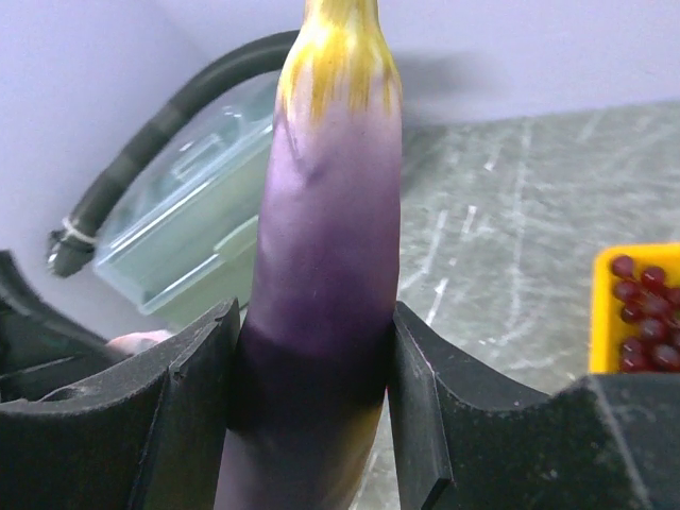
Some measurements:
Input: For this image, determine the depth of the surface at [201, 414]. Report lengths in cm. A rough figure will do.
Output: 10 cm
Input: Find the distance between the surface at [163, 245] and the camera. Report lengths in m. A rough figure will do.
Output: 0.64 m
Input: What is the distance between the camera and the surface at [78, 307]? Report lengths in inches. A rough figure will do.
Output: 29 in
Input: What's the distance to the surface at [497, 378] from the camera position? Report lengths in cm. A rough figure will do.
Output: 8 cm
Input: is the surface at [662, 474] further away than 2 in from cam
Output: No
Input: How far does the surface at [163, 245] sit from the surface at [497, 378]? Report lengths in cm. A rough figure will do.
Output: 62 cm
